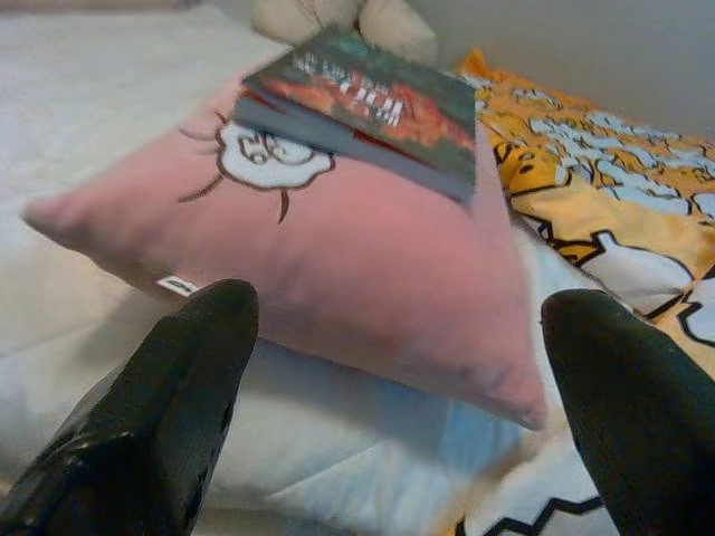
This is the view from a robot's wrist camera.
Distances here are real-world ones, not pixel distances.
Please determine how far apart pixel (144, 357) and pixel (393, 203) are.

About 19.2 cm.

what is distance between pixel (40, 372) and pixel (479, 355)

About 24.5 cm.

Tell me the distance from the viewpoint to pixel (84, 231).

About 21.4 cm.

